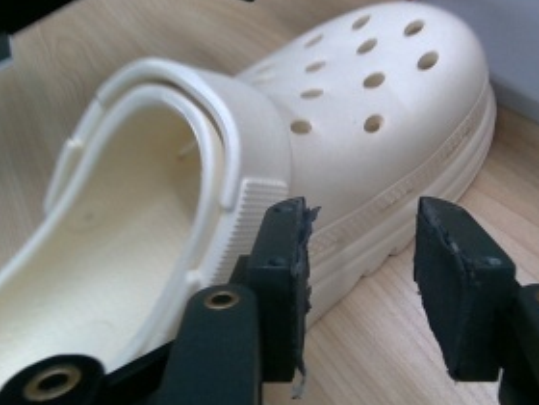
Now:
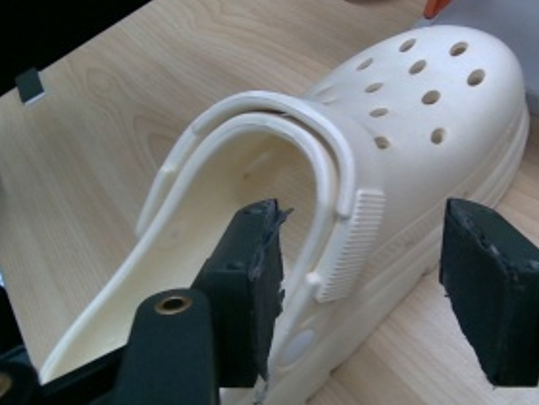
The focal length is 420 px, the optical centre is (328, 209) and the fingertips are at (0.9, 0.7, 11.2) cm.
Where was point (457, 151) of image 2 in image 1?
[393, 142]
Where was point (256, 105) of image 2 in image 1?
[154, 76]
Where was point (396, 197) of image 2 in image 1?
[313, 188]
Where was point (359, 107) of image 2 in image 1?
[293, 86]
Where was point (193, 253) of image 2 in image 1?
[115, 237]
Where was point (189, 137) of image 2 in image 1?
[96, 109]
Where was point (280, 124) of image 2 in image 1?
[174, 99]
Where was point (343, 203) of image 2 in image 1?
[225, 193]
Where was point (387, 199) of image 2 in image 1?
[291, 191]
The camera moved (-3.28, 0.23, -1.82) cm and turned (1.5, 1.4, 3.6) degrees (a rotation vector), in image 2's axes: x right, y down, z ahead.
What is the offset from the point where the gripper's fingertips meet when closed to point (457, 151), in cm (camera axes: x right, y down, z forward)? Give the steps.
Same point in image 1: (393, 142)
Lens distortion: small
With the camera's turn undone = (393, 142) rotated by (-1.5, -1.4, -3.6) degrees = (378, 150)
Shift in x = 378 − 457 = -79 px
Pixels from centre = 378 − 328 = 50 px
Depth = (focal length × move right − pixels from centre × move ahead) / shift = (420 × (-3.28) − 50 × (-1.82)) / (-79) = (-1377.6 − (-91)) / (-79) = -1286.6 / (-79) = 16.3 cm
Right of the camera = (x − centre x) × depth / focal length = (457 − 328) × 16.3 / 420 = 5.0 cm
Down from the camera = (y − centre y) × depth / focal length = (151 − 209) × 16.3 / 420 = -2.3 cm
Offset = (right, down, depth) − fingertips = (5.0, -2.3, 16.3) − (0.9, 0.7, 11.2) = (4.1, -3.0, 5.1) cm
Between the fingers? no
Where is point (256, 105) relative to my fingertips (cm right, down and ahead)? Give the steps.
Same point in image 1: (154, 76)
Lens distortion: small
With the camera's turn undone = (154, 76) rotated by (-1.5, -1.4, -3.6) degrees = (136, 98)
Shift in x = 136 − 256 = -120 px
Pixels from centre = 136 − 328 = -192 px
Depth = (focal length × move right − pixels from centre × move ahead) / shift = (420 × (-3.28) − (-192) × (-1.82)) / (-120) = (-1377.6 − 349.44) / (-120) = -1727.04 / (-120) = 14.4 cm
Right of the camera = (x − centre x) × depth / focal length = (256 − 328) × 14.4 / 420 = -2.5 cm
Down from the camera = (y − centre y) × depth / focal length = (105 − 209) × 14.4 / 420 = -3.6 cm
Offset = (right, down, depth) − fingertips = (-2.5, -3.6, 14.4) − (0.9, 0.7, 11.2) = (-3.4, -4.3, 3.2) cm
Between the fingers? no
